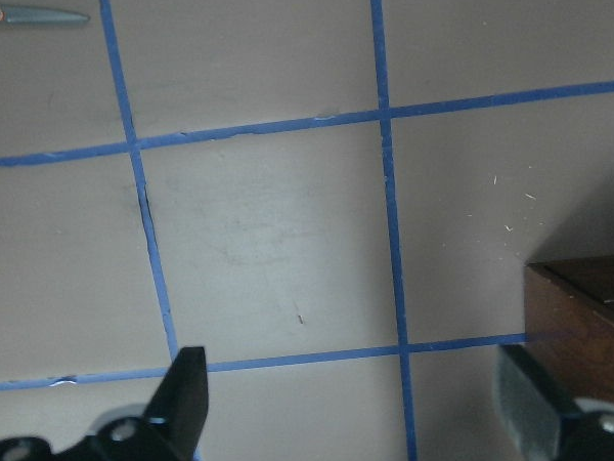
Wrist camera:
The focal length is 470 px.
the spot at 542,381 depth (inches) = 4.4
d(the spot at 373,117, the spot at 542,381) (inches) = 13.9
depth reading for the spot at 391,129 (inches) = 17.3
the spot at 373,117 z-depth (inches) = 17.2
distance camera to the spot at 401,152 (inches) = 17.5
